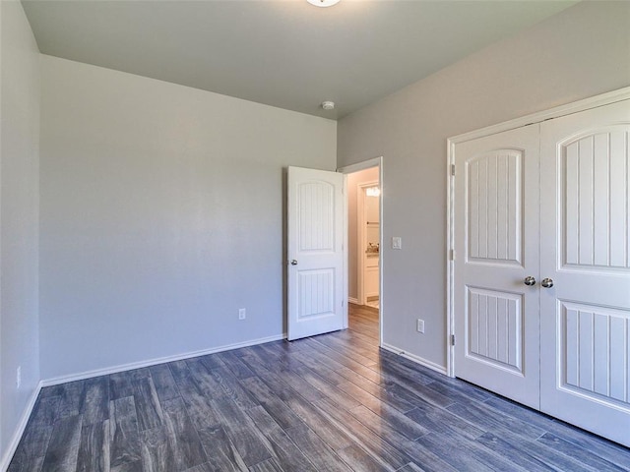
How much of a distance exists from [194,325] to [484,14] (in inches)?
140

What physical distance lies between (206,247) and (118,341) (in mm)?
1141

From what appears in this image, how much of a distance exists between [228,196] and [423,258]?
2.10 metres

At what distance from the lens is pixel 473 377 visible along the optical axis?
8.66 feet

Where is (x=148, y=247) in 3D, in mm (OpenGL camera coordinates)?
(-1573, -107, -3033)

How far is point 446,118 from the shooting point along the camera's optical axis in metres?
2.84

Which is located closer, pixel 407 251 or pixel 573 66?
pixel 573 66

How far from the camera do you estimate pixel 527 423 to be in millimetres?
2125

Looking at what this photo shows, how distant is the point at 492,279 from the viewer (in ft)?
8.24

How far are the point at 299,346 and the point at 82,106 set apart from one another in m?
3.08

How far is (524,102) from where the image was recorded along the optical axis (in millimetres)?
2324

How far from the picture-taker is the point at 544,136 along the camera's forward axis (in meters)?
2.20

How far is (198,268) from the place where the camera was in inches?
129

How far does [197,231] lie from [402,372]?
2391 mm

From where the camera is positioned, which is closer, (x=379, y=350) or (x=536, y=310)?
(x=536, y=310)

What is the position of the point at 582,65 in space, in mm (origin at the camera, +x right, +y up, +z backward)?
(1691, 1081, -2035)

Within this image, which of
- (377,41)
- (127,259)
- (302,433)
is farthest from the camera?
(127,259)

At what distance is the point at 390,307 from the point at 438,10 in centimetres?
258

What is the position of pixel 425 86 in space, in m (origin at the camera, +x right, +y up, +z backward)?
(1.04, 1.40, -3.01)

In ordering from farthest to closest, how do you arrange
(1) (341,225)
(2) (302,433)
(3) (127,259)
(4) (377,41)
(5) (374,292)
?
(5) (374,292), (1) (341,225), (3) (127,259), (4) (377,41), (2) (302,433)

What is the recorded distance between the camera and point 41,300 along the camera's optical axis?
2604 millimetres

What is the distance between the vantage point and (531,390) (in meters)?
2.29

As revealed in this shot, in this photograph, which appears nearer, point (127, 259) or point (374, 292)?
point (127, 259)
